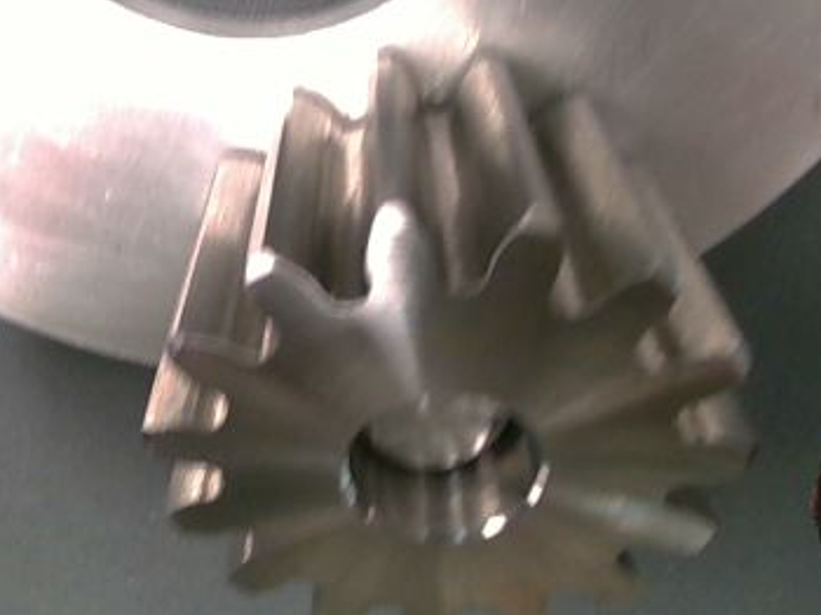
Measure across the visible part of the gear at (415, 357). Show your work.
Real size: about 4.9 cm
Edges: (279, 146), (565, 590)
Size in pixels = sqrt((565 - 279)^2 + (590 - 146)^2) = 528 px
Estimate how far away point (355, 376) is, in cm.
7.1
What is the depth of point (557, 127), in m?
0.08
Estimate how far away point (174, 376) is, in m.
0.08
